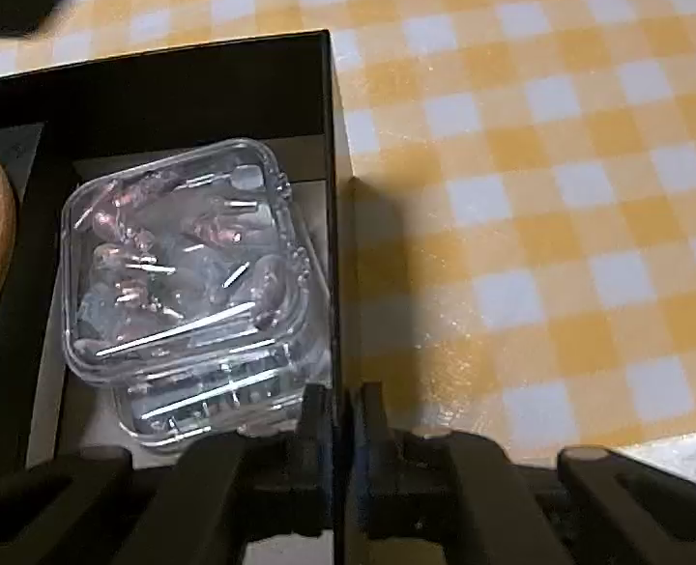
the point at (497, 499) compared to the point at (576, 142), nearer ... point at (497, 499)
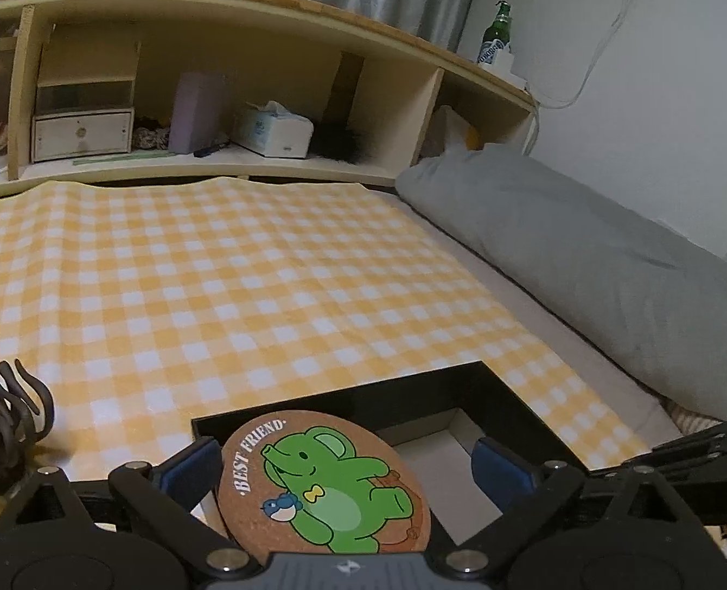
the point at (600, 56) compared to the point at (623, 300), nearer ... point at (623, 300)
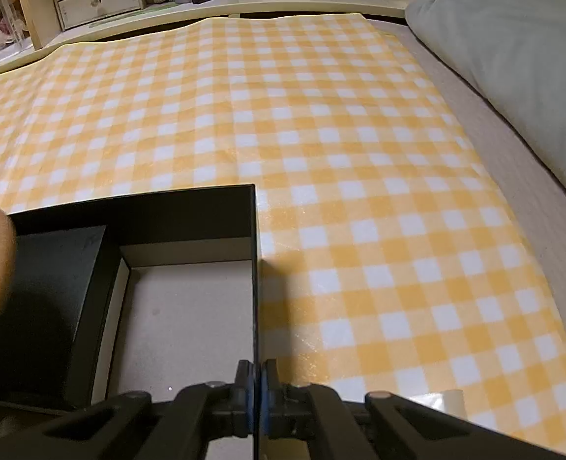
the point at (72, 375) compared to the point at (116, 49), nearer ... point at (72, 375)
